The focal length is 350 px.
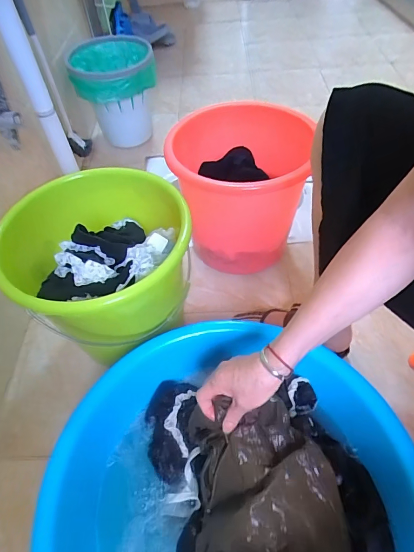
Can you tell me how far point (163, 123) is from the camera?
4.132ft

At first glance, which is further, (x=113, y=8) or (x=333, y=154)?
(x=113, y=8)

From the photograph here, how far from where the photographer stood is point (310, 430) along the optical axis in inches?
20.87

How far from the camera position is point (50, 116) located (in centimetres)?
84.9

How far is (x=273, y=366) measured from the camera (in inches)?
16.89

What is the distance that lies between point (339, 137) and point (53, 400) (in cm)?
69.6

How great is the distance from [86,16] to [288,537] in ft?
5.213

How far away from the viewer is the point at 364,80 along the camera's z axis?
5.223ft

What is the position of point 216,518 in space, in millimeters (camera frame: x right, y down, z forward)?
(12, 313, 447)

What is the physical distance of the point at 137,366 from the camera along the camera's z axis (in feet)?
1.906

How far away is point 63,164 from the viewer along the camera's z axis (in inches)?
37.29

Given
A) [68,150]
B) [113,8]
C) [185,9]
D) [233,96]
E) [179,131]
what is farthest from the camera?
[185,9]

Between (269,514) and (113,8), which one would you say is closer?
(269,514)

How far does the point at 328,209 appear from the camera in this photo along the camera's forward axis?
0.493 meters

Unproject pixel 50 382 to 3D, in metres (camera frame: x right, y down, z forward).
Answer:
(-0.329, 0.223, 0.728)

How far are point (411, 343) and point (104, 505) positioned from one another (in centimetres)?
65.2

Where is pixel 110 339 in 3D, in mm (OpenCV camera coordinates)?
(-163, 108, 585)

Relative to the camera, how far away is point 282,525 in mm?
401

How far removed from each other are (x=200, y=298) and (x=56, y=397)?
0.374m

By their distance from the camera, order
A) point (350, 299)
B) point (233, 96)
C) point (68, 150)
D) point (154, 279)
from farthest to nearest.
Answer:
point (233, 96), point (68, 150), point (154, 279), point (350, 299)

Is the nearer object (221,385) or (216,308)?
(221,385)

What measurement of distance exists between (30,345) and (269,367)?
1.912ft

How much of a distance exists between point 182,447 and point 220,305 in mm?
347
